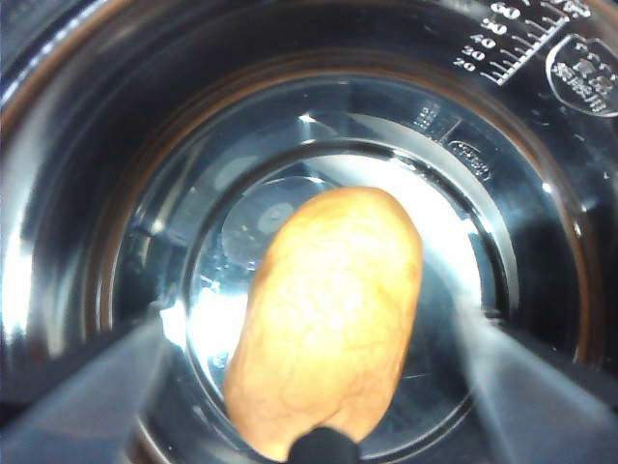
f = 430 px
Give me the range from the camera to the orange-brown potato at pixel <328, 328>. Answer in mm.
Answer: roughly 116 mm
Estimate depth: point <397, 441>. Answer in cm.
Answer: roughly 18.3 cm
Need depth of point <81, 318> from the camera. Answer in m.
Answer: roughly 0.143 m
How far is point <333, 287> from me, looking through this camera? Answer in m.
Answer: roughly 0.120 m
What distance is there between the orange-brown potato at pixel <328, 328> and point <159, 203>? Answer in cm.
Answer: roughly 9.0 cm
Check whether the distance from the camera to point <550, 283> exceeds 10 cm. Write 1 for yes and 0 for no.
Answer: 1
